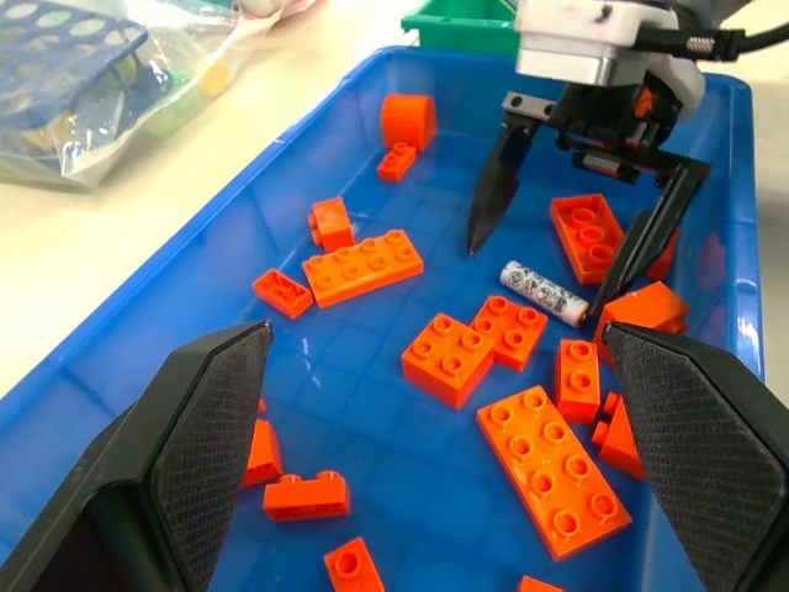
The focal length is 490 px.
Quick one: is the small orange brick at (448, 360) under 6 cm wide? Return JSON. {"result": true}
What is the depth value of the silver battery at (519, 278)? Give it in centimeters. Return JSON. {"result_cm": 24.0}
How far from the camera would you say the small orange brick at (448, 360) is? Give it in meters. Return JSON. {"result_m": 0.204}
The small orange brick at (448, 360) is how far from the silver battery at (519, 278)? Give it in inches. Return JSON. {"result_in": 2.6}
